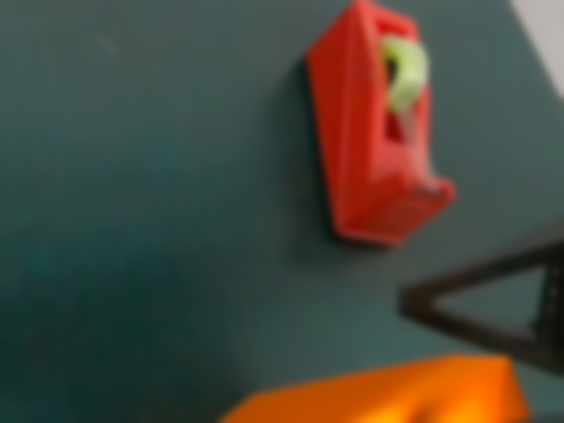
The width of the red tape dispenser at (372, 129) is 7.8 cm.
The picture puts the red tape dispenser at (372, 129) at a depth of 35.8 cm.
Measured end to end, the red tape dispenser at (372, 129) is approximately 16.2 cm.
